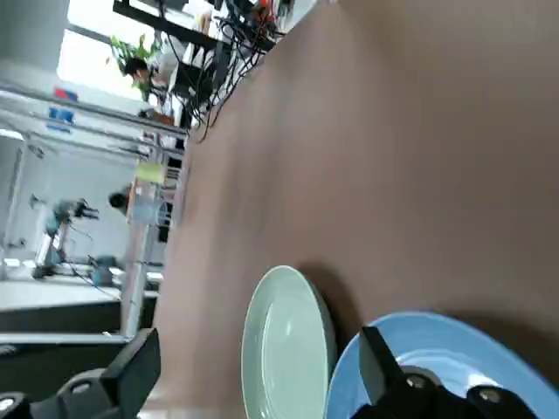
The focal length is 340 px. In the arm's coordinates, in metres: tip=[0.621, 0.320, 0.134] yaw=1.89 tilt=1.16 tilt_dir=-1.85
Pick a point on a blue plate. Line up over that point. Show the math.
Blue plate: at (433, 342)
Going straight down, the gripper lands at: (435, 336)
Offset right in the image ≈ -0.006 m
Offset up in the image ≈ -0.003 m
Image right, in the arm's axes = (cos(yaw), sin(yaw)) = (cos(1.89), sin(1.89)) = (-0.314, 0.949)
Image up, in the arm's axes = (-sin(yaw), cos(yaw)) = (-0.949, -0.314)
Move = offset right × image right + offset up × image up = -0.006 × (-0.314, 0.949) + (-0.003) × (-0.949, -0.314) = (0.005, -0.005) m
Goal = tip + move = (0.621, 0.320) + (0.005, -0.005) = (0.626, 0.315) m
Length of the move = √(0.005² + (-0.005)²) = 0.007 m
Lined up already (within 0.02 m)? 0.007 < 0.02, so yes
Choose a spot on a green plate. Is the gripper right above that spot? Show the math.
Green plate: at (288, 358)
Going straight down, the gripper lands at: (435, 336)
Offset right in the image ≈ -0.216 m
Offset up in the image ≈ -0.009 m
Image right, in the arm's axes = (cos(yaw), sin(yaw)) = (cos(1.89), sin(1.89)) = (-0.314, 0.949)
Image up, in the arm's axes = (-sin(yaw), cos(yaw)) = (-0.949, -0.314)
Move = offset right × image right + offset up × image up = -0.216 × (-0.314, 0.949) + (-0.009) × (-0.949, -0.314) = (0.076, -0.202) m
Goal = tip + move = (0.621, 0.320) + (0.076, -0.202) = (0.697, 0.118) m
Length of the move = √(0.076² + (-0.202)²) = 0.216 m
Lined up (within 0.02 m)? 0.216 ≥ 0.02, so no
